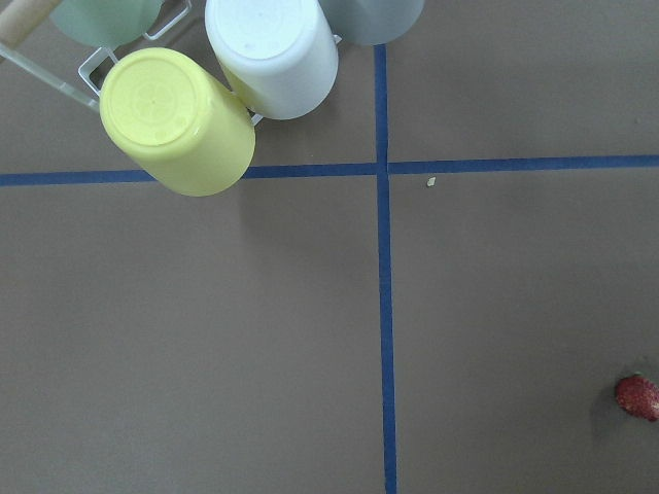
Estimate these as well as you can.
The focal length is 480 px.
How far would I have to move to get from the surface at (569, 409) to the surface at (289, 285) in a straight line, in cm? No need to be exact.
25 centimetres
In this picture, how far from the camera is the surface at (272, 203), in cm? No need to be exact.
39 centimetres, roughly.
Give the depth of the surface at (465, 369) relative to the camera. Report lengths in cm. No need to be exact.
It's 39 centimetres away.
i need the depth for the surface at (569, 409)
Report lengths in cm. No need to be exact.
Close to 38 centimetres.
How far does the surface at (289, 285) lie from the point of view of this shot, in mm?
Around 389 millimetres.
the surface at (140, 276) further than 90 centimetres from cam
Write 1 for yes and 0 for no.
0
